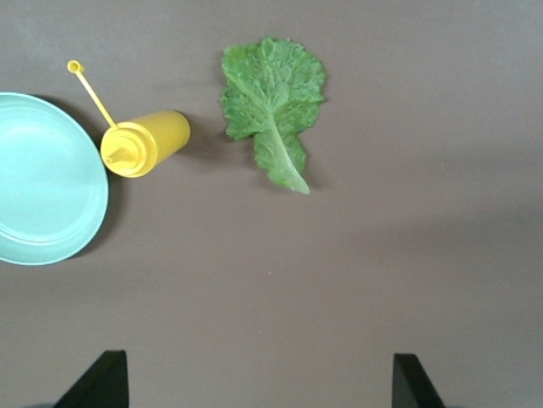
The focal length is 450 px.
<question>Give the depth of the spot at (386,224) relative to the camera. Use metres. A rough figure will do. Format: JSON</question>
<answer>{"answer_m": 0.54}</answer>
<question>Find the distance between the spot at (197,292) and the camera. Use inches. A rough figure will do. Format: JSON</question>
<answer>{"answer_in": 23}</answer>
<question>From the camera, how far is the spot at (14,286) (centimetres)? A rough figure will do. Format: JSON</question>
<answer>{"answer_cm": 58}</answer>
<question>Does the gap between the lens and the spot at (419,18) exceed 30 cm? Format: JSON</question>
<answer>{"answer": true}</answer>
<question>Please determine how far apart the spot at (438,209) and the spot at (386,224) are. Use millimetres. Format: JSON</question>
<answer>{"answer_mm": 63}</answer>
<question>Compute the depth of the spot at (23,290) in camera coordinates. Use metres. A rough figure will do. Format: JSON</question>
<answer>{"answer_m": 0.58}</answer>
